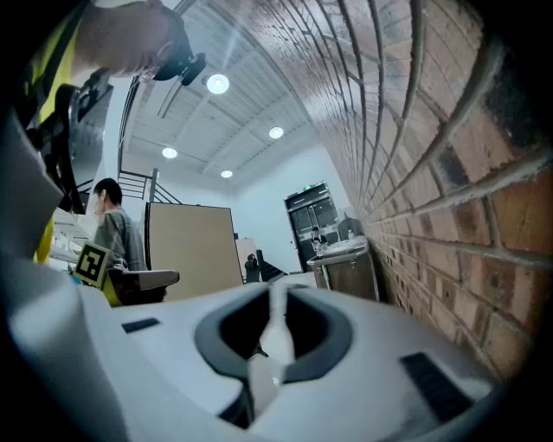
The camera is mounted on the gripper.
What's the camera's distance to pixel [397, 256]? ~39.8 cm
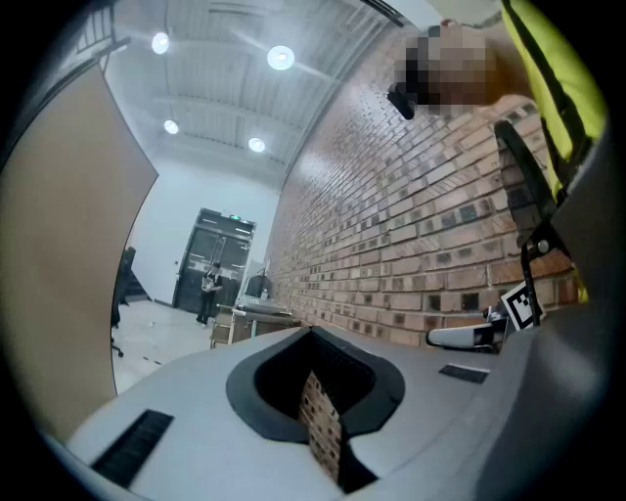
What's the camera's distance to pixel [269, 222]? ~483.3 cm
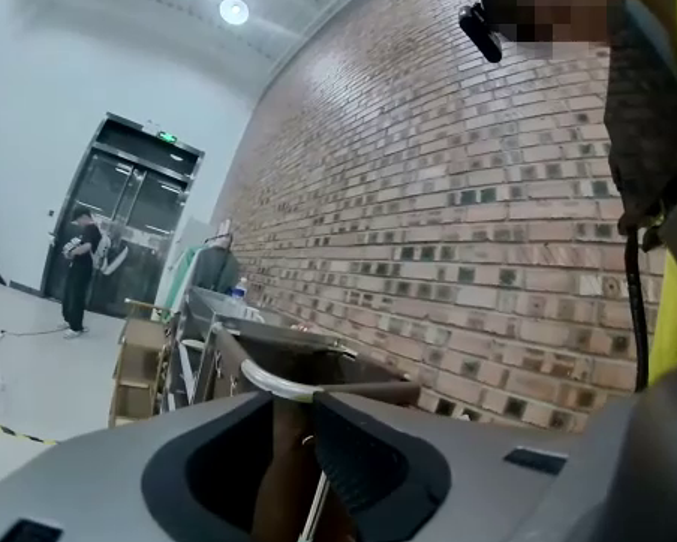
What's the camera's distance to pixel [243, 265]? ~177.8 cm
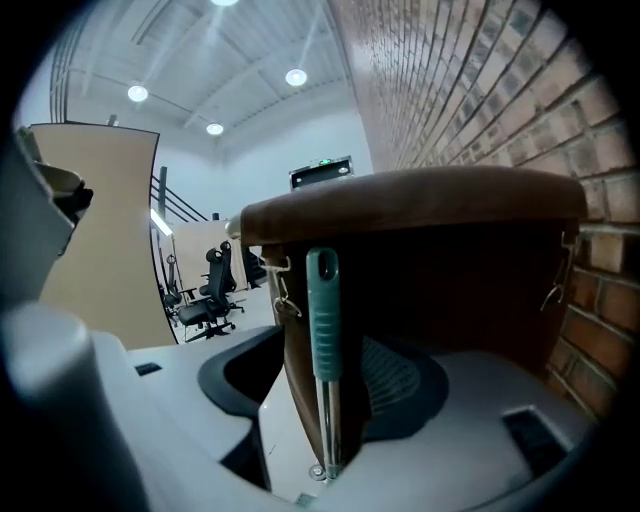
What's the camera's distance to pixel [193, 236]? ~257.3 cm
